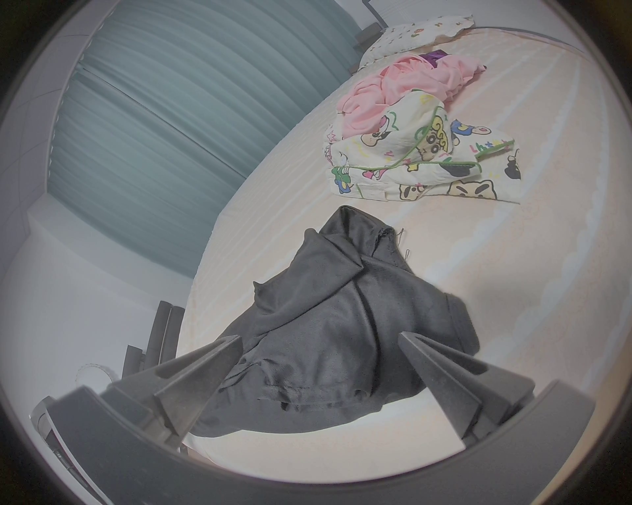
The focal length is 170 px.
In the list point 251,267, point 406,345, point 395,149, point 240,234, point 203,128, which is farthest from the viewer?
point 203,128

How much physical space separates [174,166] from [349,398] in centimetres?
192.2

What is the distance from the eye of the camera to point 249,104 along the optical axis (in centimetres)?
103.2

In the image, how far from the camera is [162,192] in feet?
4.219

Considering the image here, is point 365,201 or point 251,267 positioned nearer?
point 365,201

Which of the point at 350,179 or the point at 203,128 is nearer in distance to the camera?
the point at 350,179

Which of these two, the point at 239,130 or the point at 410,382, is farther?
the point at 239,130

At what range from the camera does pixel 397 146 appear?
151 millimetres

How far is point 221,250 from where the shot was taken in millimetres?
634

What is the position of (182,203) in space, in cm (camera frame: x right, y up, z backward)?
(-136.4, 50.1, -143.0)

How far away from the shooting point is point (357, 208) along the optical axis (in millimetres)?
208

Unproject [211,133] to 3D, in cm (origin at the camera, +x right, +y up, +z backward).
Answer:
(-86.2, 99.2, -109.7)

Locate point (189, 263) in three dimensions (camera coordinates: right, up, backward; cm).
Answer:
(-168.0, -14.9, -195.1)

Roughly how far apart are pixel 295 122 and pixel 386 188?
1.484m

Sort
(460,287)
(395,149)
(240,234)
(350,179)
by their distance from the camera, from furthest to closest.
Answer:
(240,234), (350,179), (395,149), (460,287)

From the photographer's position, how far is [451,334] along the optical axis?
86 millimetres

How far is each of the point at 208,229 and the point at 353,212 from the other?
1.969 m

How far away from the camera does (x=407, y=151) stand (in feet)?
0.490

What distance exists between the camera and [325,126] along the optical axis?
0.510 m

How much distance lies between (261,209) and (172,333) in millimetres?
1978

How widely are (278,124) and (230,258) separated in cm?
130.6

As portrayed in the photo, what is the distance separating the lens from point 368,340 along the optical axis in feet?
0.411
